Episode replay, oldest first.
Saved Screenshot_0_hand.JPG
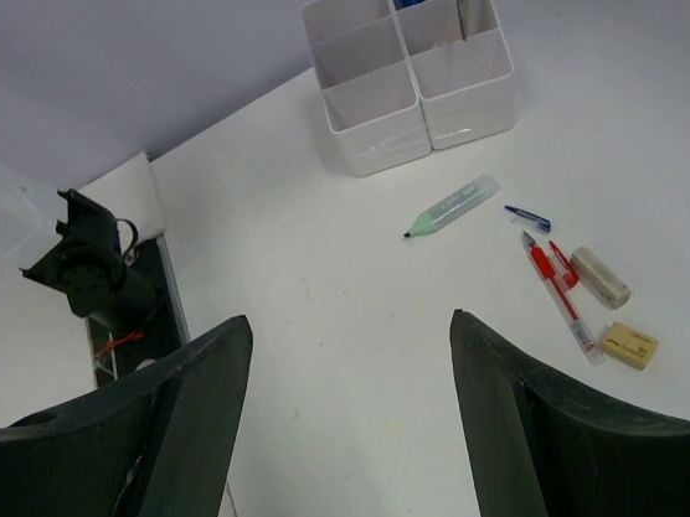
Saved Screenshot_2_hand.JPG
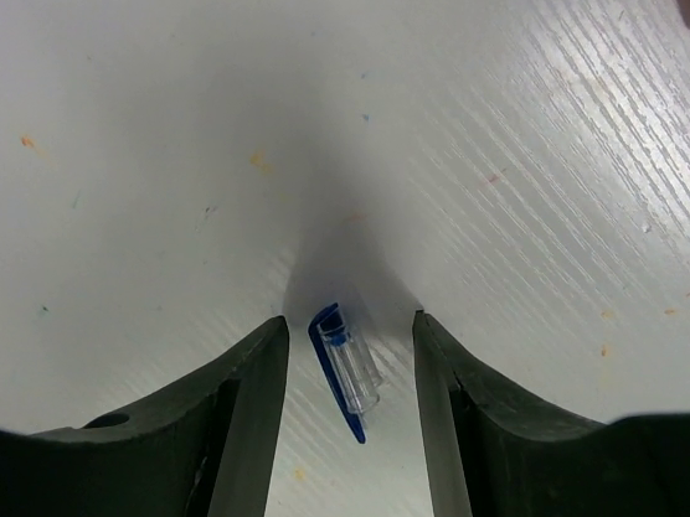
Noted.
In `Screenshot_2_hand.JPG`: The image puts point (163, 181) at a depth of 146mm.
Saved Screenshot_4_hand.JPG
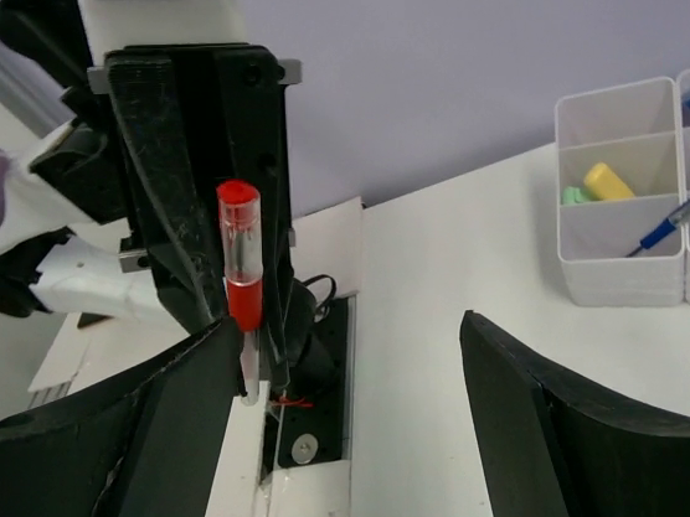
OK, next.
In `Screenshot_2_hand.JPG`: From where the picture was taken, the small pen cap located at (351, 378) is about 161mm away.
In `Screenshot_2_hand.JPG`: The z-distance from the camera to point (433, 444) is 107mm.
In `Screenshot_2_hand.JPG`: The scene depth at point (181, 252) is 153mm.
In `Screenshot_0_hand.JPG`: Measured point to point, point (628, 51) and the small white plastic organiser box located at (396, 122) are 274mm apart.
